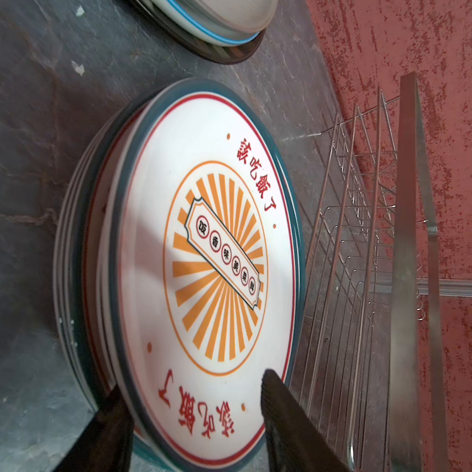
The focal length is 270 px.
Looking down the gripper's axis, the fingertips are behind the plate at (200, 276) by 60mm.
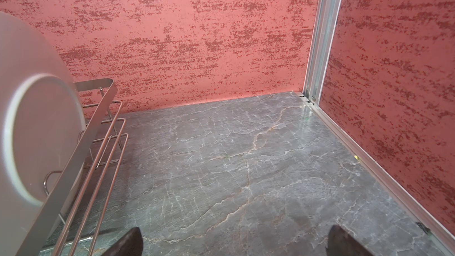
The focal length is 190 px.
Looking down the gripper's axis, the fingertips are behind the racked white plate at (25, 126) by 69mm.
